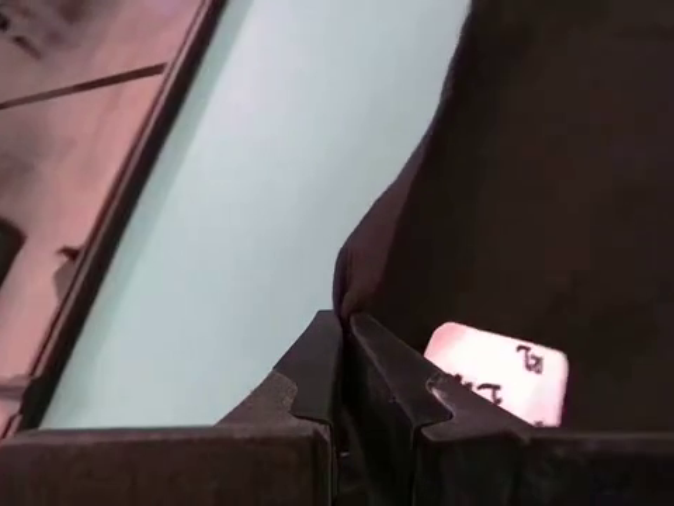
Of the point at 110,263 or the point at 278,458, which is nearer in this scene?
the point at 278,458

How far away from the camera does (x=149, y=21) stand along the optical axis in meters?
2.338

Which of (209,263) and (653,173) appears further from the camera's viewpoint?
(209,263)

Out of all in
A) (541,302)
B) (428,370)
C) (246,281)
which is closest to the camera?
(428,370)

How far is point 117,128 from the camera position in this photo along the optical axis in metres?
2.084

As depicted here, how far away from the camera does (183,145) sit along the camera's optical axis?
354 mm

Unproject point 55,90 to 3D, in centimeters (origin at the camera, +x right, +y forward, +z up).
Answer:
(-171.6, 263.2, 99.0)

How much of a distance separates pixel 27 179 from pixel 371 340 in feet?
9.472

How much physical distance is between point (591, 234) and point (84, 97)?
2.832m

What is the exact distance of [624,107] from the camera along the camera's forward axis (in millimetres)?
204

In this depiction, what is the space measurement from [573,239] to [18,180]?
2.941 m

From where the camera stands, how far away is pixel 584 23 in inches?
8.90

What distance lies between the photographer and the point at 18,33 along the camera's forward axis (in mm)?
2723

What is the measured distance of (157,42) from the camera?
2.209 meters

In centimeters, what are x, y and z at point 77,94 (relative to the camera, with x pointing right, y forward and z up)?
(-148.7, 249.1, 90.8)

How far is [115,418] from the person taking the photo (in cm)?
27.4

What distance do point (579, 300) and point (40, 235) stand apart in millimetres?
2427
